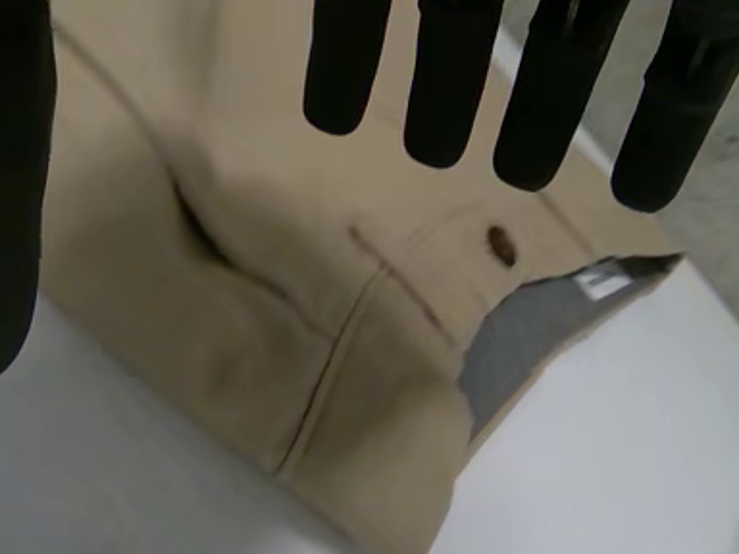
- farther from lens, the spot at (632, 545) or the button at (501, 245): button at (501, 245)
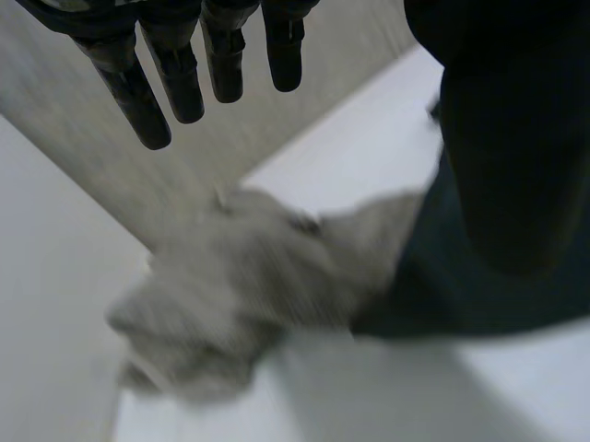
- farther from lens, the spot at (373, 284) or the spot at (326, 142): spot at (326, 142)
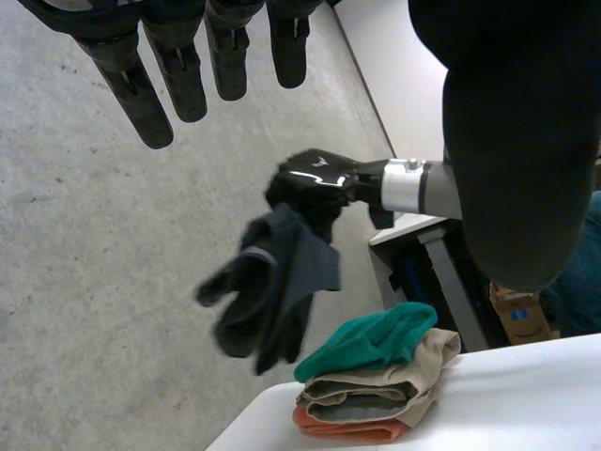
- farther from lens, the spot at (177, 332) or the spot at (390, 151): spot at (390, 151)
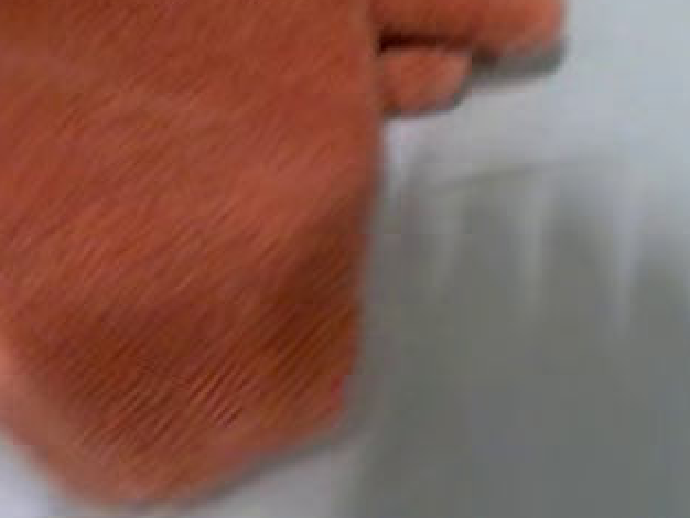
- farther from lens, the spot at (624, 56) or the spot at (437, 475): spot at (624, 56)
